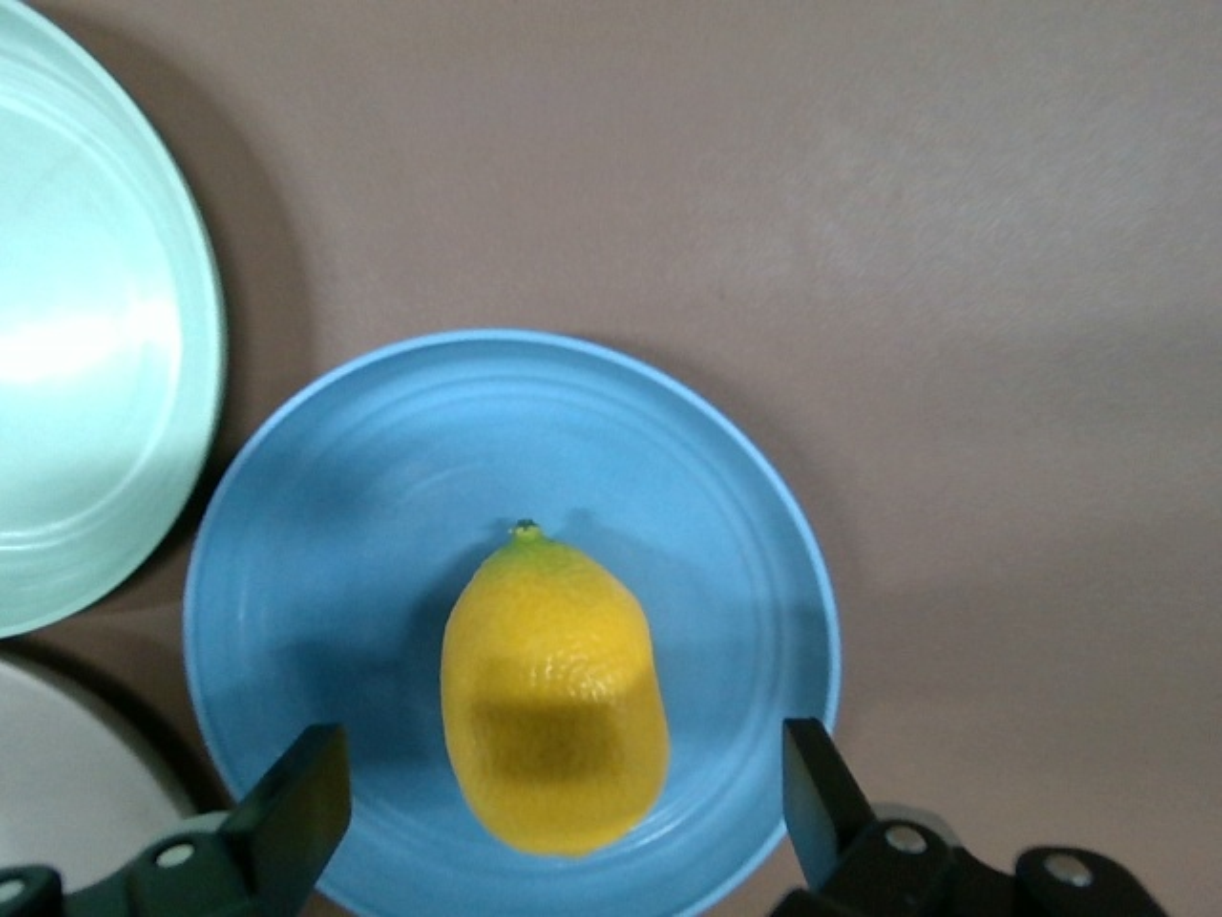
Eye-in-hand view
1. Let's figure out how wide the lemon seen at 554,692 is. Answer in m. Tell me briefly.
About 0.055 metres.
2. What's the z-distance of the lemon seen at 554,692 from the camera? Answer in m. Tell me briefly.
Roughly 0.176 metres.
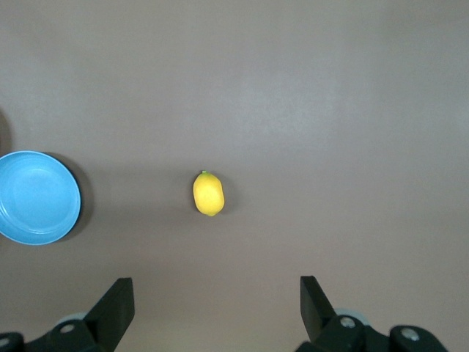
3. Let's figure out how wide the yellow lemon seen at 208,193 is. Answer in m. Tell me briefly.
About 0.060 metres.
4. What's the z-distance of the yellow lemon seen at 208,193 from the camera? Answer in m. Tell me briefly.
Roughly 0.547 metres.
